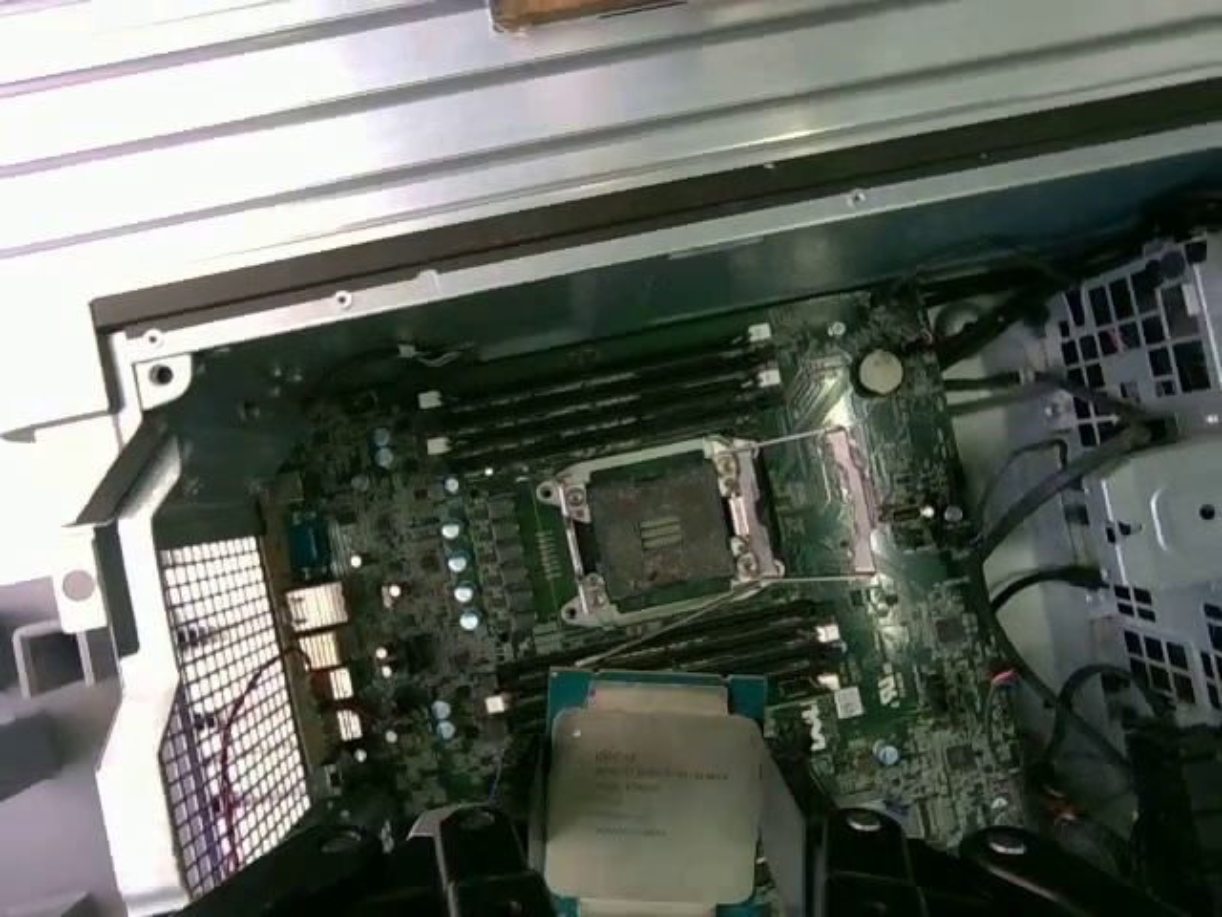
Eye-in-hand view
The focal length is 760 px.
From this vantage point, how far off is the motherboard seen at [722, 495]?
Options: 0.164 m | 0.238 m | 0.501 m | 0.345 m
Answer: 0.345 m
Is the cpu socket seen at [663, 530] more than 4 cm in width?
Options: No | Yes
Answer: Yes
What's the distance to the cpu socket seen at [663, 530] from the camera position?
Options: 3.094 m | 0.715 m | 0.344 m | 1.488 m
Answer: 0.344 m
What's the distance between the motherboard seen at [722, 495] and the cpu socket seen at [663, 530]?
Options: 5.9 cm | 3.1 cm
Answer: 3.1 cm
